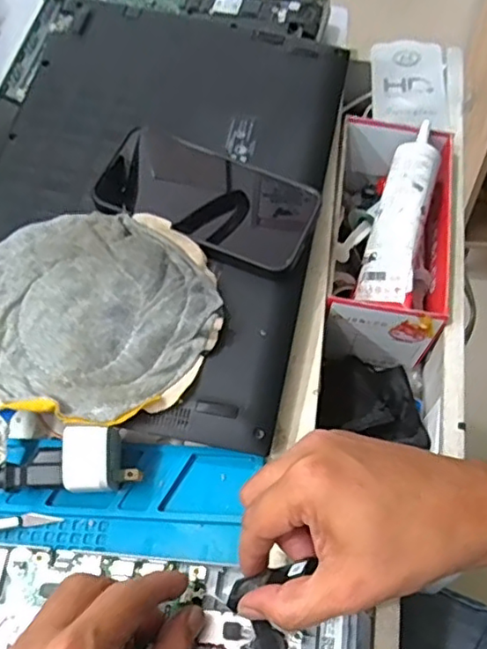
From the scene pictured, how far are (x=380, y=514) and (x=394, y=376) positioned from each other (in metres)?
0.244

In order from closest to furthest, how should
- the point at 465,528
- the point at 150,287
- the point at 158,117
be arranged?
the point at 465,528
the point at 150,287
the point at 158,117

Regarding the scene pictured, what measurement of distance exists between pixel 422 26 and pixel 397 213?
104.3 centimetres

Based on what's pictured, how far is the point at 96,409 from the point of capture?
0.373m

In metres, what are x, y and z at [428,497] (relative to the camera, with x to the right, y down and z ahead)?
(0.087, 0.082, 0.270)

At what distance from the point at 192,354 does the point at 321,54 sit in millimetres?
296

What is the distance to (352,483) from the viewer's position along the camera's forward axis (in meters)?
0.270

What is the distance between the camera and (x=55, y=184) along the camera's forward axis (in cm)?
48.3

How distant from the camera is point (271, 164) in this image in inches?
18.90

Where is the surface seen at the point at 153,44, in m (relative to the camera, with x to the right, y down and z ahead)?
(-0.067, -0.211, 0.554)

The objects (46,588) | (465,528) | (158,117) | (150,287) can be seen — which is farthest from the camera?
(158,117)

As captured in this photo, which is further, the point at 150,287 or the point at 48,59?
the point at 48,59

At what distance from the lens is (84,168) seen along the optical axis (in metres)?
0.485

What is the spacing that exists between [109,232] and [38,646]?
276 mm

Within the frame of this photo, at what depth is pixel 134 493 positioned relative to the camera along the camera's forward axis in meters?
0.380

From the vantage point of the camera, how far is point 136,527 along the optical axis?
36.9 centimetres

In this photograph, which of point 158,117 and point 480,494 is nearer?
point 480,494

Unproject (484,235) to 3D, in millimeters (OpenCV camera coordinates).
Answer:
(494, -168, 1270)

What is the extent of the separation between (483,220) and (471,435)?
1.457 feet

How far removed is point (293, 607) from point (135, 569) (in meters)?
0.115

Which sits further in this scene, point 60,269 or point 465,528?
point 60,269

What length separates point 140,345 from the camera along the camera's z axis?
39.1 cm

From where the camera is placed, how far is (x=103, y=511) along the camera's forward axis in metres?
0.377
